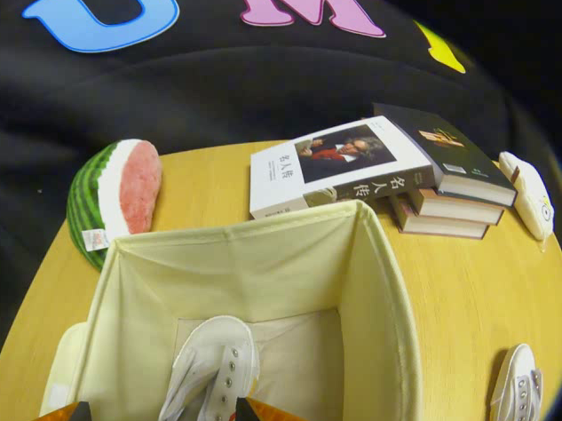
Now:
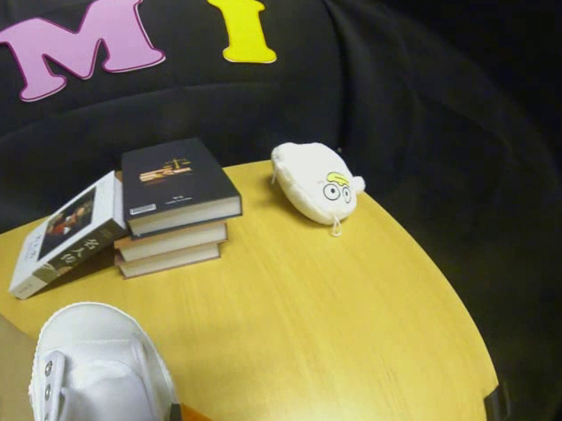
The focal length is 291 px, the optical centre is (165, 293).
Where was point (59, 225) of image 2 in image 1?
[324, 150]
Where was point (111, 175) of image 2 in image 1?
[383, 120]
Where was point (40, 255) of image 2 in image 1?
[306, 177]
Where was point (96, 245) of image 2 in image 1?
[400, 186]
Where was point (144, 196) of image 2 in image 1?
[441, 155]
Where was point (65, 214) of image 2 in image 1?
[327, 141]
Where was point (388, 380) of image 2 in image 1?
out of view
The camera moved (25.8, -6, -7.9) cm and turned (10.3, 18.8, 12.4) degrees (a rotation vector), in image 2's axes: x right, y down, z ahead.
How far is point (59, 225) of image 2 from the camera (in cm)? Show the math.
In image 1: (324, 150)
Lens distortion: too large to triangulate
Depth by eye ≈ 49.3 cm
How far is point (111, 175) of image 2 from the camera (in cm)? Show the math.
In image 1: (383, 120)
Lens distortion: too large to triangulate
Depth by eye ≈ 48.2 cm
